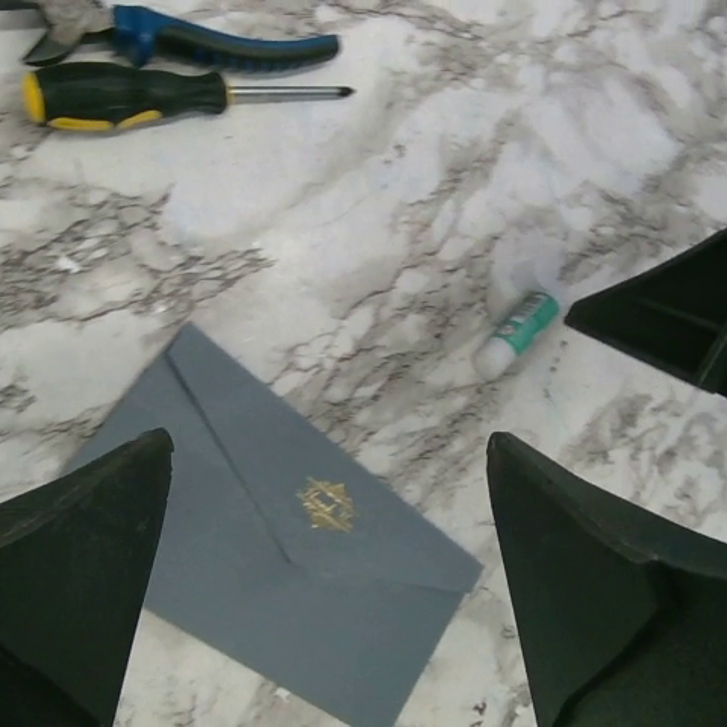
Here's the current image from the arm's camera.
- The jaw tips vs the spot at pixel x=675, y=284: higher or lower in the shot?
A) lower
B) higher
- A)
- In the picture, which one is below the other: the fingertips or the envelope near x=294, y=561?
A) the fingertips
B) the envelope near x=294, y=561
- B)
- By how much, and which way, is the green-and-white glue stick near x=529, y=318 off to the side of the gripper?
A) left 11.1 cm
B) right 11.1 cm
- B)
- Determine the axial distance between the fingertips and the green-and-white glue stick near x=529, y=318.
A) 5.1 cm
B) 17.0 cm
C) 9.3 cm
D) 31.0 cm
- B)
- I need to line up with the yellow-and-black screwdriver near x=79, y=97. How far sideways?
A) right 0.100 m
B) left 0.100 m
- B)
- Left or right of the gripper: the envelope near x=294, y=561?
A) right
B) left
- B)
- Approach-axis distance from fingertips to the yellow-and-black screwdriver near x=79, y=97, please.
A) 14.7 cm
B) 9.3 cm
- A)
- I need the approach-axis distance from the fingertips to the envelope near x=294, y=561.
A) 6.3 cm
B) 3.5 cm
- B)
